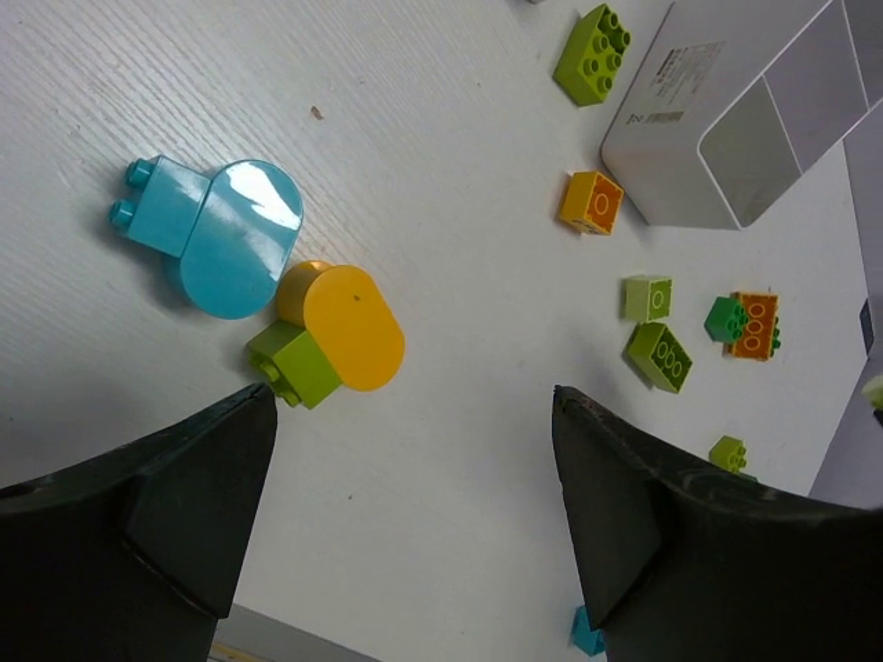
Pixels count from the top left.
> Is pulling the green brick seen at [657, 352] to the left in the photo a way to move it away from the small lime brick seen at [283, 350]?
no
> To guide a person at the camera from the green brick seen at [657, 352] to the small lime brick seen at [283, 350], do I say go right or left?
left
